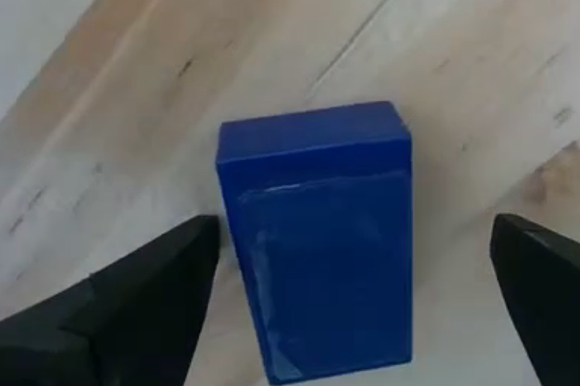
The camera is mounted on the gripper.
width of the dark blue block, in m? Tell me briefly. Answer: 0.034 meters wide.
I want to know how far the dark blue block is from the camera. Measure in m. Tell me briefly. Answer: Depth: 0.087 meters.
